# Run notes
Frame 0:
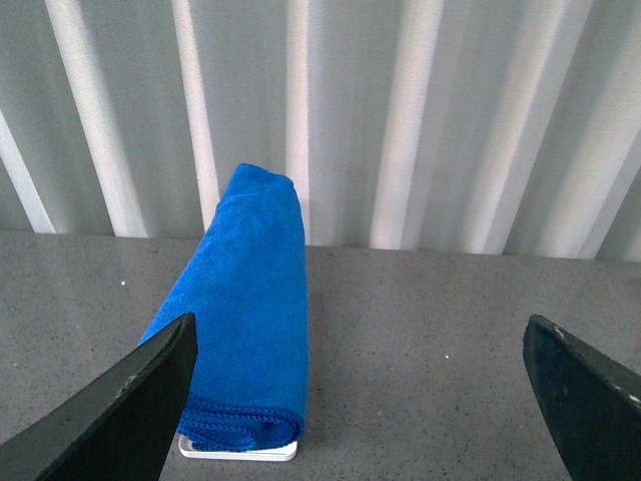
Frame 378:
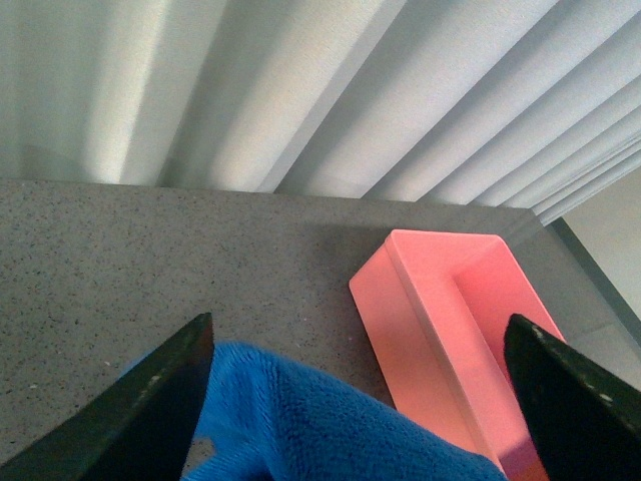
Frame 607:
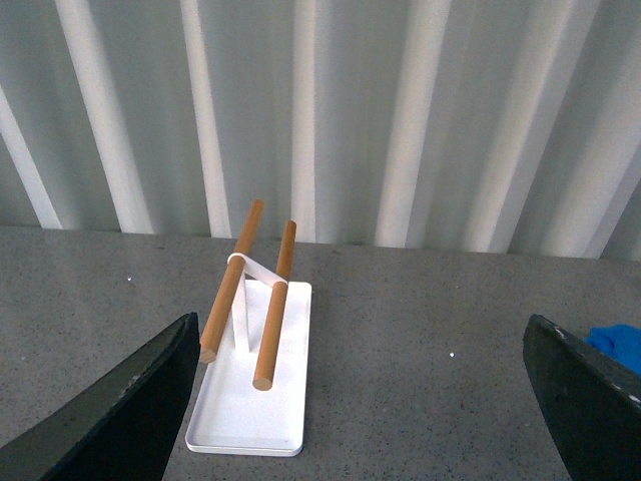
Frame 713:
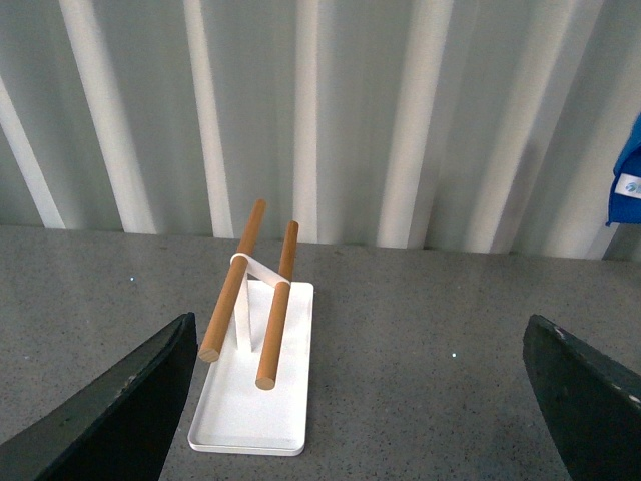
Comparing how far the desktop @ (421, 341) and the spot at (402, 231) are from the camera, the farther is the spot at (402, 231).
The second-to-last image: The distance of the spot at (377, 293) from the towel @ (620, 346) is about 302 millimetres.
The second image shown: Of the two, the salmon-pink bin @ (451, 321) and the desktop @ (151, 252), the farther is the salmon-pink bin.
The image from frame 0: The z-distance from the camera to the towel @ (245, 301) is 332 millimetres.
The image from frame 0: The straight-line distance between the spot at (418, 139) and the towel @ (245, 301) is 376 millimetres.
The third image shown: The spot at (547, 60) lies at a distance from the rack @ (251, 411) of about 556 millimetres.
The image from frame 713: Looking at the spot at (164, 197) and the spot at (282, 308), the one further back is the spot at (164, 197).
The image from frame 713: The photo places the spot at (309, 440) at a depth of 381 millimetres.
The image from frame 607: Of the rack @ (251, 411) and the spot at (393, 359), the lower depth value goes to the rack @ (251, 411).
